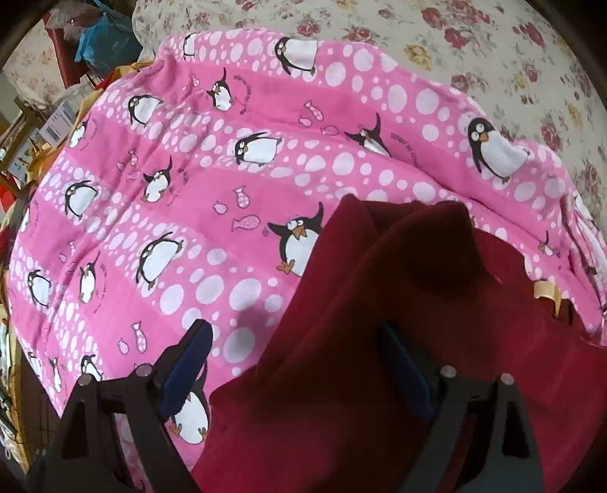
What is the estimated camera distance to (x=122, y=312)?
5.98 inches

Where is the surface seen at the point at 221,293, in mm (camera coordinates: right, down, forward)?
(-48, 23, 148)

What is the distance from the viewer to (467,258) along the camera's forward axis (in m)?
0.122

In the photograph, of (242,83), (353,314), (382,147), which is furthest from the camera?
(242,83)

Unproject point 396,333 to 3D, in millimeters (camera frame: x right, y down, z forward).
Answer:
(50, 36, 101)

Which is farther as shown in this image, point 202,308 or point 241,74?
point 241,74

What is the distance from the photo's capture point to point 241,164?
8.11 inches

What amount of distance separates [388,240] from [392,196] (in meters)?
0.076

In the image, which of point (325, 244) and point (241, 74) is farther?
point (241, 74)

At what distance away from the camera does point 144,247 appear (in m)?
0.183

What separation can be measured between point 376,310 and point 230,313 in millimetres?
88

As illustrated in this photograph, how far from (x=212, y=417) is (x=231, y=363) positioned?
1.46 inches

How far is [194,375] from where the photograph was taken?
85 mm

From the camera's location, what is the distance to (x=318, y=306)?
11.6cm

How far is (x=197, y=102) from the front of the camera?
0.742 ft

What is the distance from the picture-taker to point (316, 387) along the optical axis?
0.103 metres

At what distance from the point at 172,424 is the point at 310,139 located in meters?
0.261
